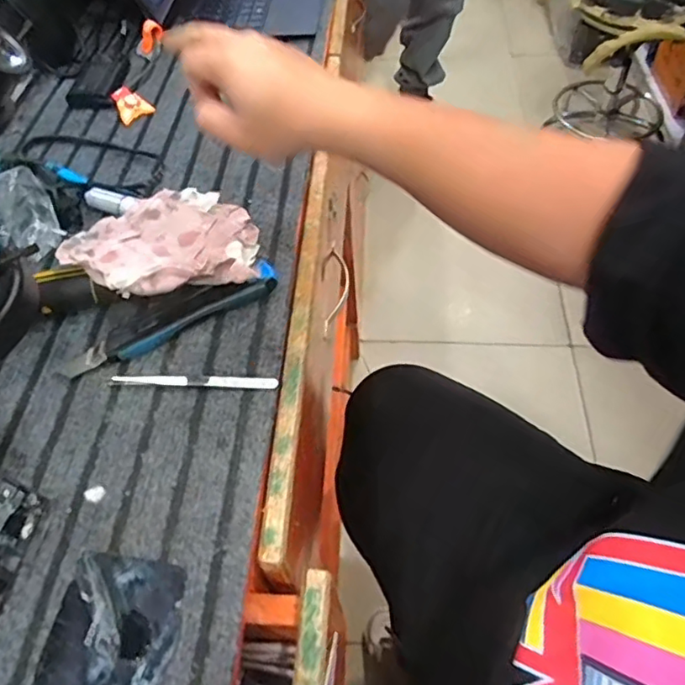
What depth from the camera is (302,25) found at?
0.754m

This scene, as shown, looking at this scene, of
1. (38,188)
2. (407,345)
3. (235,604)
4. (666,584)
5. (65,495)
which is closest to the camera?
(666,584)

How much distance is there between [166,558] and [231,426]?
3.84 inches

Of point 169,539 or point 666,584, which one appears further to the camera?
point 169,539

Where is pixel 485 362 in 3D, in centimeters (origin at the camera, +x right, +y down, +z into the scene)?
(32.9, 3.8, 138.0)

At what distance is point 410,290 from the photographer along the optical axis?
145.5 centimetres

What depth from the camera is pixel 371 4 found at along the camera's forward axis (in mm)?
1400

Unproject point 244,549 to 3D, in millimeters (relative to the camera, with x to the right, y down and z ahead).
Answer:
(-66, 133, 403)

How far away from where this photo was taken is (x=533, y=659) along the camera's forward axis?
1.174 feet

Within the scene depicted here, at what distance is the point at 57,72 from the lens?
72.5cm

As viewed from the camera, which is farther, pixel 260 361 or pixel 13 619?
pixel 260 361

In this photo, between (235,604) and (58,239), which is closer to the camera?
(235,604)

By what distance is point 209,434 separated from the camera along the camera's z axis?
0.447 metres

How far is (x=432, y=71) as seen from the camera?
5.546ft

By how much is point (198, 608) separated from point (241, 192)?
0.376 meters

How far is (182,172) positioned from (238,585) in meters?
0.417

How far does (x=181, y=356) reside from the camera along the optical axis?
48.4cm

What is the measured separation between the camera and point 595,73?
180.4 centimetres

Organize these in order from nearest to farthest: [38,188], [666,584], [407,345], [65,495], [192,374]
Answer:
[666,584], [65,495], [192,374], [38,188], [407,345]

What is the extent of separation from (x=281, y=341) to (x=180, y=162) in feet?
0.879

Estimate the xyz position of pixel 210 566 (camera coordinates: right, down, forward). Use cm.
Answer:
(-8.7, 14.2, 39.8)

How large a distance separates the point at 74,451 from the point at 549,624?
13.37 inches

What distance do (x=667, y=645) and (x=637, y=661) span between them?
0.72 inches
